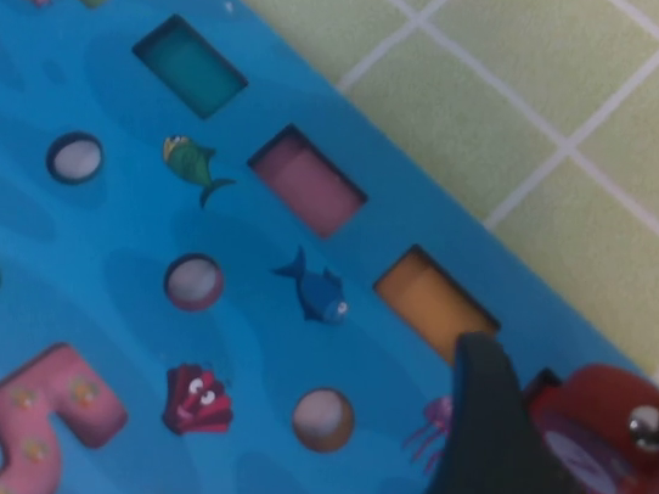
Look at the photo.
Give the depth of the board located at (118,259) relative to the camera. The board located at (118,259) sits about 16 cm away.
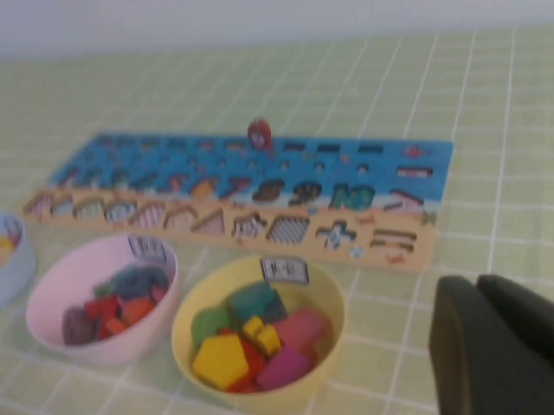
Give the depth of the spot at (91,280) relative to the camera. The spot at (91,280) sits about 47 cm away.
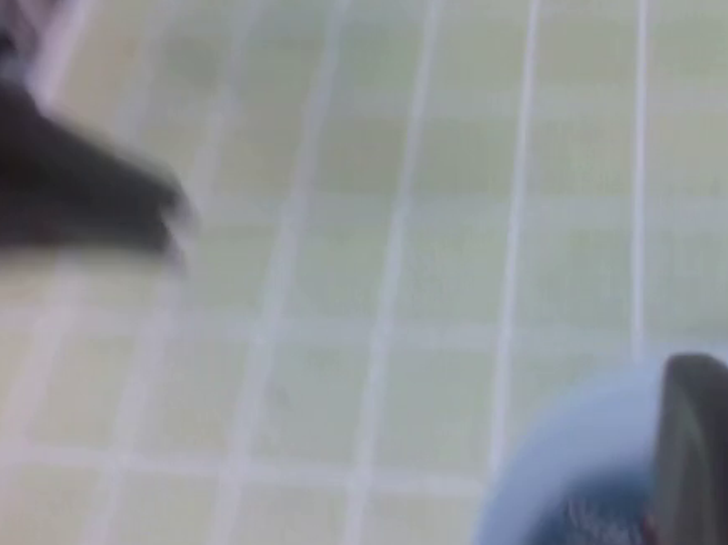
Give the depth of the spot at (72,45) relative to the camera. The spot at (72,45) sits about 44 cm away.
